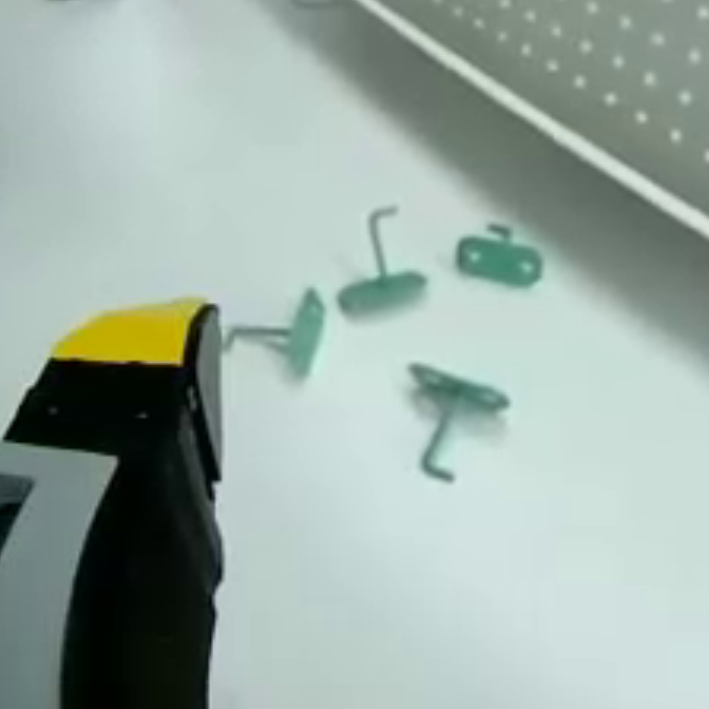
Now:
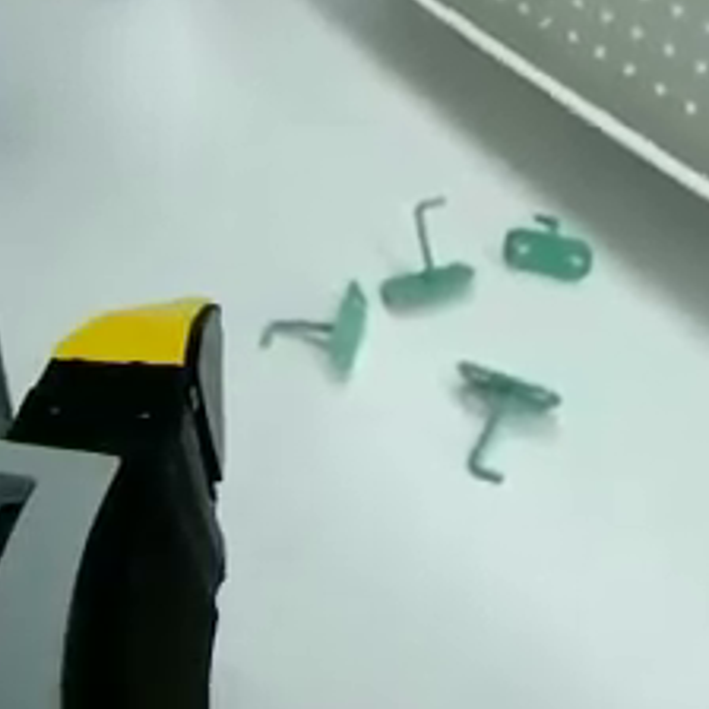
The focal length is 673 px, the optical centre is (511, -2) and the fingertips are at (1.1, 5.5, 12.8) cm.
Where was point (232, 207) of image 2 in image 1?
[196, 217]
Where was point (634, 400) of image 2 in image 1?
[584, 403]
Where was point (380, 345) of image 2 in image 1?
[335, 349]
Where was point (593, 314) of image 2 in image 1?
[543, 319]
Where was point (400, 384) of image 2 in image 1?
[355, 387]
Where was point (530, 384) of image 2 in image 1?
[480, 386]
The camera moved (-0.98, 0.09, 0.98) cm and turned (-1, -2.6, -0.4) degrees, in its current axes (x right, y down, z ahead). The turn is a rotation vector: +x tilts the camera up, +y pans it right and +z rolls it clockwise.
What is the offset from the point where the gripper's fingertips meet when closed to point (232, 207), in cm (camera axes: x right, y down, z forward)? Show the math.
Same point in image 1: (196, 217)
Lens distortion: too large to triangulate
Depth by eye ≈ 32.9 cm
Right of the camera ≈ -15.1 cm
Down from the camera ≈ 11.3 cm
Offset = (right, down, depth) − fingertips = (-15.1, 11.3, 32.9) − (1.1, 5.5, 12.8) = (-16.2, 5.8, 20.1) cm
Is that point where the fingertips would close? no
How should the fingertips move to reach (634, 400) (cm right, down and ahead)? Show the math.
Same point in image 1: (584, 403)
Lens distortion: too large to triangulate
Depth by eye ≈ 24.3 cm
Right of the camera ≈ 5.2 cm
Down from the camera ≈ 16.9 cm
Offset = (right, down, depth) − fingertips = (5.2, 16.9, 24.3) − (1.1, 5.5, 12.8) = (4.1, 11.4, 11.5) cm
Is that point where the fingertips would close? no
